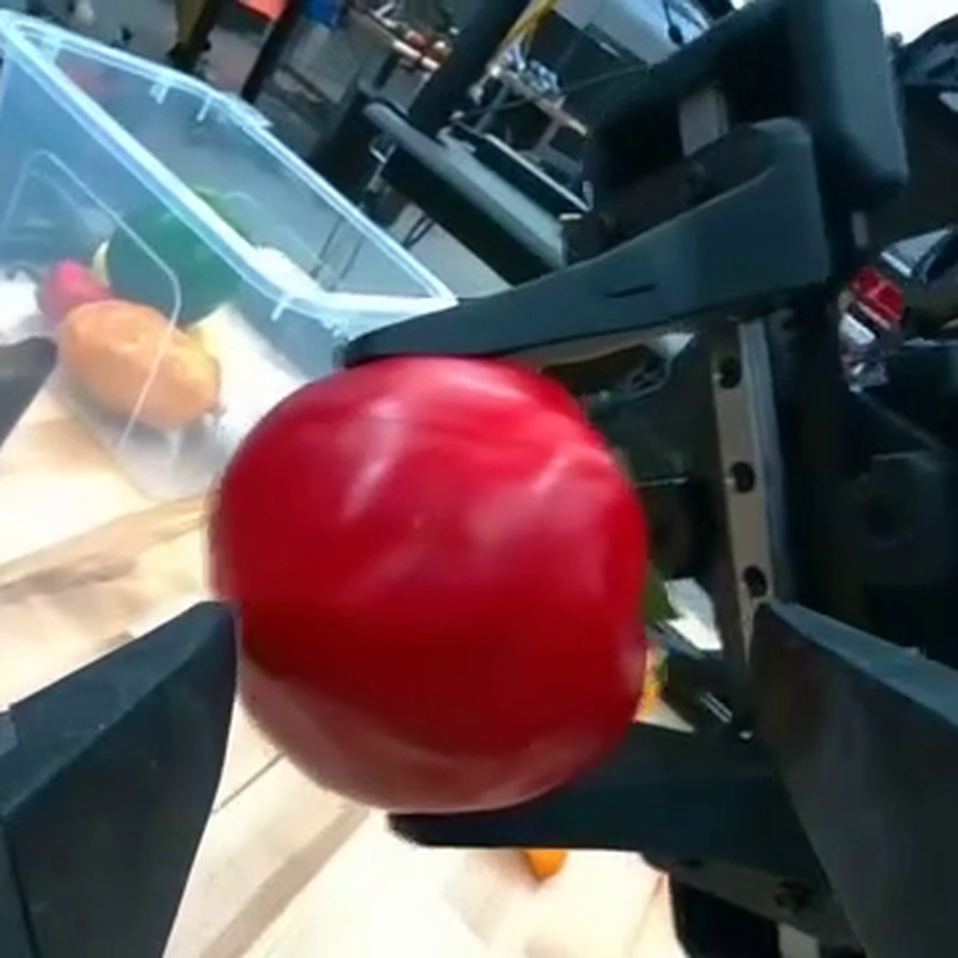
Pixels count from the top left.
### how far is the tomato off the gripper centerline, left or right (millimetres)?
left 9

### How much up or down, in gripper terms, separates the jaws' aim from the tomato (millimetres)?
up 9

